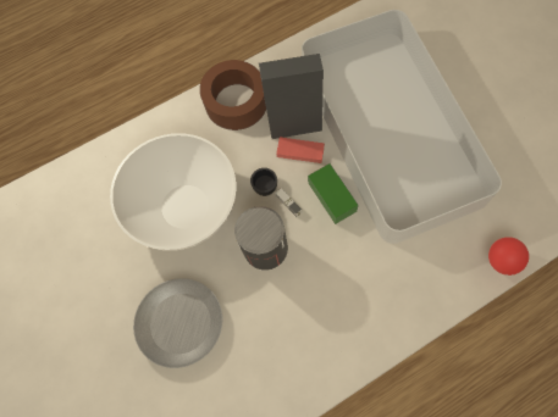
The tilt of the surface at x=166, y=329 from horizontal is 0 deg.
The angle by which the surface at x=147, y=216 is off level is 45 deg.
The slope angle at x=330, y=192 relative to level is 0 deg.
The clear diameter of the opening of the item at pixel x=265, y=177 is 1.5 inches.
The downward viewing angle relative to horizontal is 69 deg.
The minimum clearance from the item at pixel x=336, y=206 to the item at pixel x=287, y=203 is 1.4 inches.
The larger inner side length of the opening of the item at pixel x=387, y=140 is 15.2 inches.
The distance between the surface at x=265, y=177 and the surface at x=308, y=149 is 3.5 inches.
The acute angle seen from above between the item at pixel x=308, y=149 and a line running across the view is 10 deg.
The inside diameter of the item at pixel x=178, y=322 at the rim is 5.4 inches.
